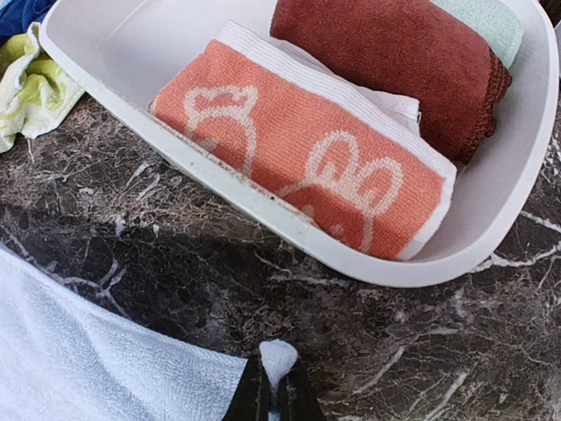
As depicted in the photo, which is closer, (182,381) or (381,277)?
(381,277)

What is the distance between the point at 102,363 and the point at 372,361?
0.581ft

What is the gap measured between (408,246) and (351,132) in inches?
1.99

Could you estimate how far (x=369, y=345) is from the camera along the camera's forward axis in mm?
163

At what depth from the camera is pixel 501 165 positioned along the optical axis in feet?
0.409

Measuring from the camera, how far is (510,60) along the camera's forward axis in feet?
0.483

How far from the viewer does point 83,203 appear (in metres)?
0.203

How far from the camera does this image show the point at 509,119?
0.138 meters

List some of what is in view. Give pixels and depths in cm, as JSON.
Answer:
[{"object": "white oval plastic basin", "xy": [114, 60], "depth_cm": 22.1}, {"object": "orange patterned towel", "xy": [299, 167], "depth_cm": 11.8}, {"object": "rust-brown roll", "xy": [386, 66], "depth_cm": 14.6}]

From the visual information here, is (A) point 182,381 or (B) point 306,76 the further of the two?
(A) point 182,381

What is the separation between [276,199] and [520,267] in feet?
0.626

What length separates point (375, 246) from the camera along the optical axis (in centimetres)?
12.0

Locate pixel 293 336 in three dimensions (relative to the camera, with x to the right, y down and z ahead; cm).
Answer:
(1.2, 7.5, 16.9)

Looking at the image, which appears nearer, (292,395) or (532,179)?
(292,395)

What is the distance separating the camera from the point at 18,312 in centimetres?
18.2

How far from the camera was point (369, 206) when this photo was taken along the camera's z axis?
11.6 cm

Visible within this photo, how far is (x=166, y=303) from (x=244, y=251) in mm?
62

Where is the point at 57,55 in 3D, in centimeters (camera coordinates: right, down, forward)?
(-14.0, -10.1, 14.3)
